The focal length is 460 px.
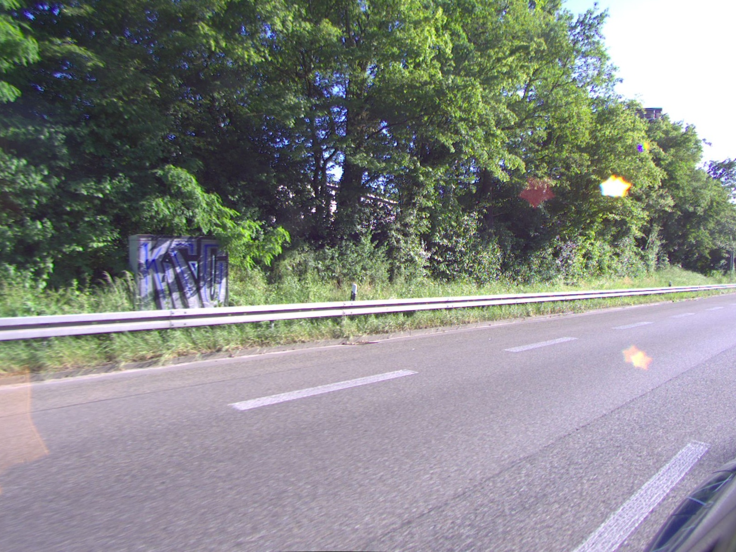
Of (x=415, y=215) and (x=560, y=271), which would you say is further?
(x=560, y=271)

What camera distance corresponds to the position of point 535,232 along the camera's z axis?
80.4 ft

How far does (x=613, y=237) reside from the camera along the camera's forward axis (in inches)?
1332

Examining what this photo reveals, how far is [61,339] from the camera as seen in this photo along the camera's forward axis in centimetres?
664

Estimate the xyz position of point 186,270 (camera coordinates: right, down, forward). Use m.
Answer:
(-4.10, -0.12, 10.04)

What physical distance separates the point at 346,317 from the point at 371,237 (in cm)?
760

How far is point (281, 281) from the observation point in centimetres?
1324

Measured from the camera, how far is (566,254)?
88.2 ft

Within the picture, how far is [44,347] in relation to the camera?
6418mm

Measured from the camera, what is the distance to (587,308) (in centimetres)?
1937

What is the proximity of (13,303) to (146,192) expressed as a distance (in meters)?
4.00

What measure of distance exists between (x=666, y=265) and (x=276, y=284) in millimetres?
46237

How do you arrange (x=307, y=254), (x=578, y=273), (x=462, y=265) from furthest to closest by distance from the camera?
(x=578, y=273)
(x=462, y=265)
(x=307, y=254)

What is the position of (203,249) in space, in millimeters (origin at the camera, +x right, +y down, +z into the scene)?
(-3796, -594, 10273)

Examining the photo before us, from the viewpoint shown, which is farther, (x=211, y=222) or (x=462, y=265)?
(x=462, y=265)

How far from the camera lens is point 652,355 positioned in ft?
28.7

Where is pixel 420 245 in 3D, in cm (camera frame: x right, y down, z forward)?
(227, -131, 2039)

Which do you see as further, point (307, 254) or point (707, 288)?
point (707, 288)

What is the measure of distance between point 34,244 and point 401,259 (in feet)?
38.7

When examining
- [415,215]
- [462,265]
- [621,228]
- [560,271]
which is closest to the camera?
[415,215]

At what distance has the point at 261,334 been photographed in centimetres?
882

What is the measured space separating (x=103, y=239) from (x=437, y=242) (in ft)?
43.4

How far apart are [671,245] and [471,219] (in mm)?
38580
